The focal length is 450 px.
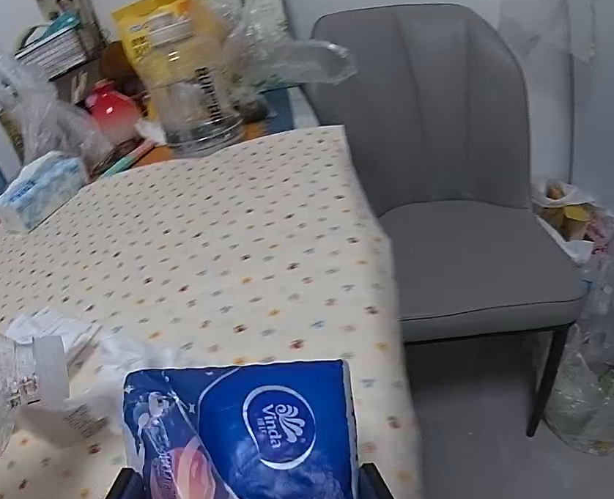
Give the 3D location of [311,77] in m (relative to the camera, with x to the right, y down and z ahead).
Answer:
(0.015, -0.282, 0.696)

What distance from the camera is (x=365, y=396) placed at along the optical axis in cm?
23.6

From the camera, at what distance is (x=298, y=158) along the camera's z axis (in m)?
0.56

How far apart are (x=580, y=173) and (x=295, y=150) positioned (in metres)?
0.95

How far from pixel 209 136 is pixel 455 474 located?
85.9cm

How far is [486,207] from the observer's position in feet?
3.20

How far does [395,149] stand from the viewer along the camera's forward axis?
0.99 m

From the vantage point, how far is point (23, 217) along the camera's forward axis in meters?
0.57

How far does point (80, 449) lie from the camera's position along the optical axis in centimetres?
23.1

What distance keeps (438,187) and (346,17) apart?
44.5 centimetres

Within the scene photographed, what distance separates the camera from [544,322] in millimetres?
717

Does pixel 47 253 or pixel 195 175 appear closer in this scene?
pixel 47 253

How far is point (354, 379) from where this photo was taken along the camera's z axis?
0.25 m

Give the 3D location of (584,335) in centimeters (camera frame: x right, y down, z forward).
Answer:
(67.4, 16.1, 92.3)

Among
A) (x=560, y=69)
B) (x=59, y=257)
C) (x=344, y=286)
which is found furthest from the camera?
(x=560, y=69)

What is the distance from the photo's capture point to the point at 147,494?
0.314ft

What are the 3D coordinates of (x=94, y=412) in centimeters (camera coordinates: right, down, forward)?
(-12.8, 9.5, 23.6)

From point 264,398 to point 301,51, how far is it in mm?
623

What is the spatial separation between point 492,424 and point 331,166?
809 millimetres

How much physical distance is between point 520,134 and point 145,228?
797 mm

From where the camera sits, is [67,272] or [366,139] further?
[366,139]

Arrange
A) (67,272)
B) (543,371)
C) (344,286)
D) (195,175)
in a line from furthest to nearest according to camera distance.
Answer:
(543,371) → (195,175) → (67,272) → (344,286)

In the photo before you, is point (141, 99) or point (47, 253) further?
point (141, 99)
